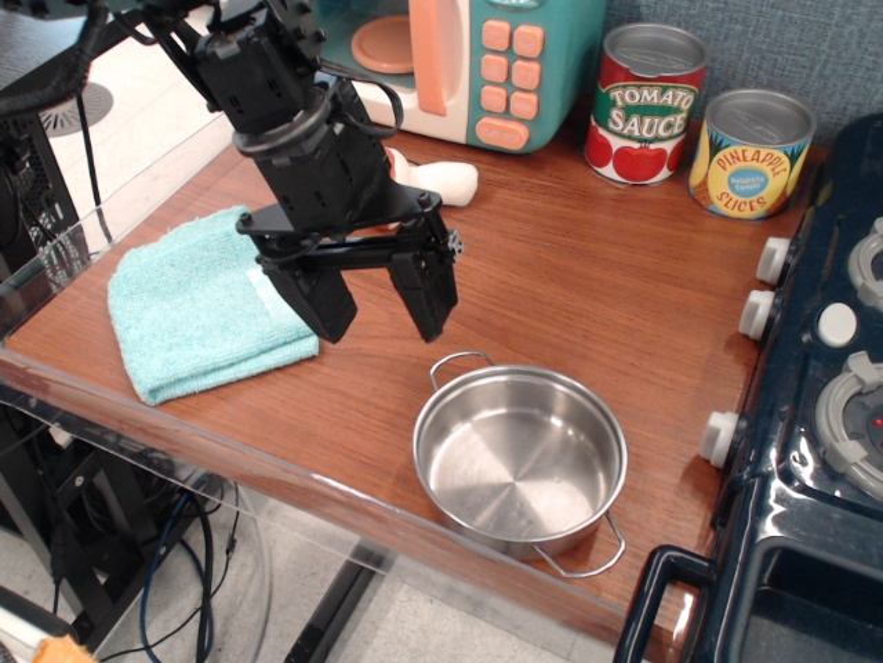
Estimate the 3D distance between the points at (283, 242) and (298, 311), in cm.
3.4
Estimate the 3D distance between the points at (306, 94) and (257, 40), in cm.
3.1
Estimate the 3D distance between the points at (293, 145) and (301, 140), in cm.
0.4
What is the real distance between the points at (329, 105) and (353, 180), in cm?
3.3
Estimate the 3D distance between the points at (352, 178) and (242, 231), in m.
0.062
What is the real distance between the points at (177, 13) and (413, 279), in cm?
12.9
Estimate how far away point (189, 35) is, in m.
0.311
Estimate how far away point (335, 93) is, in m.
0.329
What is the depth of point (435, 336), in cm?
36.3
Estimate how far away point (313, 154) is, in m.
0.316
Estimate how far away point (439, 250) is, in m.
0.336
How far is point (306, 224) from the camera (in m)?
0.342
